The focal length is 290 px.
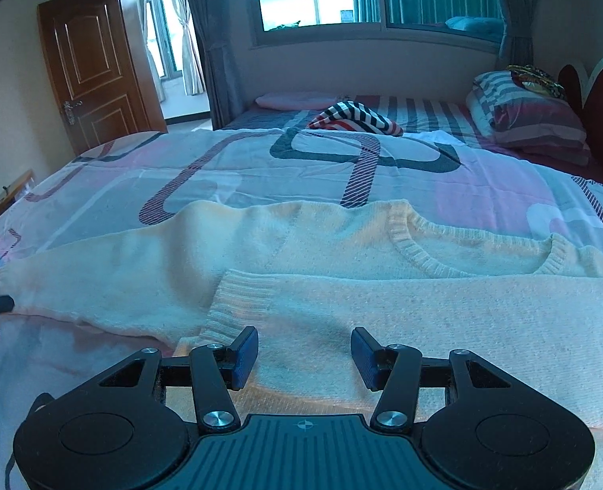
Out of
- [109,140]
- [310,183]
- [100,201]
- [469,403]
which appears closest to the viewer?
[469,403]

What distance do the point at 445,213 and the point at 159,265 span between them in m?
0.26

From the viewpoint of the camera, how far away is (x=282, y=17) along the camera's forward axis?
66.89 inches

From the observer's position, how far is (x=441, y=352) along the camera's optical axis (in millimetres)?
142

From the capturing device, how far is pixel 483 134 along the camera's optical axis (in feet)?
3.49

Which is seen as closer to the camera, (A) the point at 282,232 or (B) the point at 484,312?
(B) the point at 484,312

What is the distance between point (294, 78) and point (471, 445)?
2018 mm

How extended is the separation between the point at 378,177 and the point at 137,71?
267.6 cm

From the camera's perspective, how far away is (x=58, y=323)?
7.50 inches

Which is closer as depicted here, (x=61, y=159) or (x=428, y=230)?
(x=428, y=230)

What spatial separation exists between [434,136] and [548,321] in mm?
994

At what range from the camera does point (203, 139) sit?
474mm

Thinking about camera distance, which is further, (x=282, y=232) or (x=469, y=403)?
(x=282, y=232)

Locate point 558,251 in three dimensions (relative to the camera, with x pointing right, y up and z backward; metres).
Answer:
(0.221, -0.001, -0.183)

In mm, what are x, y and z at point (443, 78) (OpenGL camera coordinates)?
(849, 1020, -1436)

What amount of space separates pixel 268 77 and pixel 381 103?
2.573ft

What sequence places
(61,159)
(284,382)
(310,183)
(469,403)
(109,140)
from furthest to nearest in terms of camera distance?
(109,140), (61,159), (310,183), (284,382), (469,403)

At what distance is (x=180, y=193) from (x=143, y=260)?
4.57 inches

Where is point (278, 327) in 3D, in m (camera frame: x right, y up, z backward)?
(-0.013, -0.048, -0.167)

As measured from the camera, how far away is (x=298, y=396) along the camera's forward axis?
0.440 ft

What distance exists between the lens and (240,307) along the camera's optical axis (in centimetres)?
18.0

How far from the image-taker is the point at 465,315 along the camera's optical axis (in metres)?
0.16

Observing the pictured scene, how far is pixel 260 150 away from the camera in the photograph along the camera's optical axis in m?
0.40
